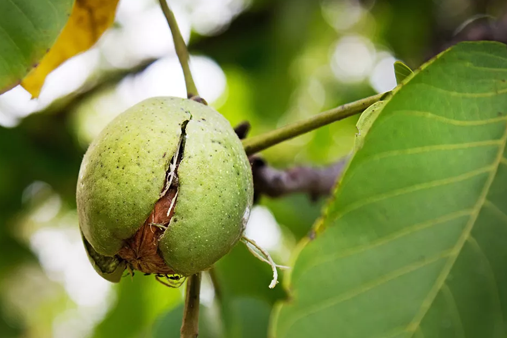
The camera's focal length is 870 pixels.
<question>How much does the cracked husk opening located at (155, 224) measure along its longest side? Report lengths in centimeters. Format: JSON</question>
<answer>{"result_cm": 4.0}</answer>
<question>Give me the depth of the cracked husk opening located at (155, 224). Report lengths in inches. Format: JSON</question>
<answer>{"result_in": 8.6}</answer>
